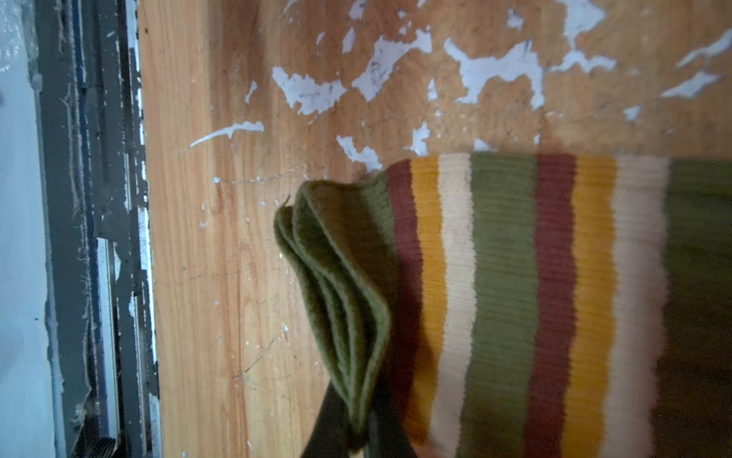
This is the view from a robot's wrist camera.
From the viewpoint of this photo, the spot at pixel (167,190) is 147 mm away.
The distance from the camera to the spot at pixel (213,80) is 132 mm.
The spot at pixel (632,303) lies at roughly 69 mm from the camera.
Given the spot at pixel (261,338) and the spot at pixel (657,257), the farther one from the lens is the spot at pixel (261,338).
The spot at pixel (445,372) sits 86 mm from the camera.
